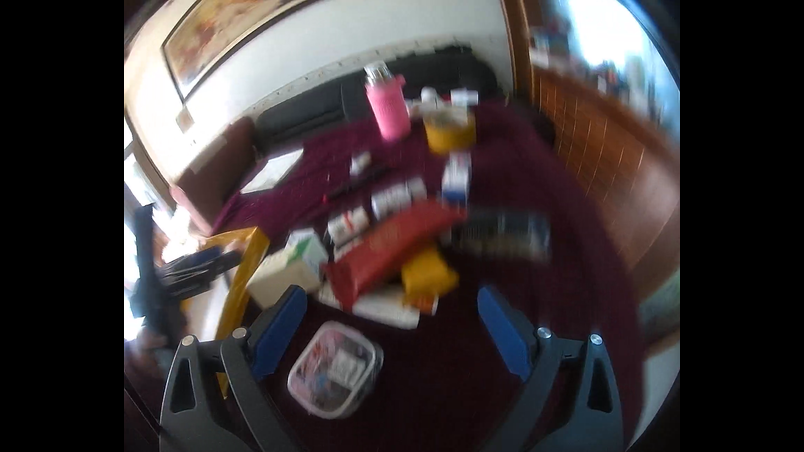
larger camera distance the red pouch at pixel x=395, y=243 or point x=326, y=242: point x=326, y=242
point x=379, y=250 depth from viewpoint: 22.5 cm
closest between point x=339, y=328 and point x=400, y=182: point x=339, y=328
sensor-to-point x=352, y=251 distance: 24.3 cm
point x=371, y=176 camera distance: 39.1 cm
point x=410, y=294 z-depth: 20.6 cm
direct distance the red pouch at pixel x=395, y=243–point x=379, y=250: 1.8 cm
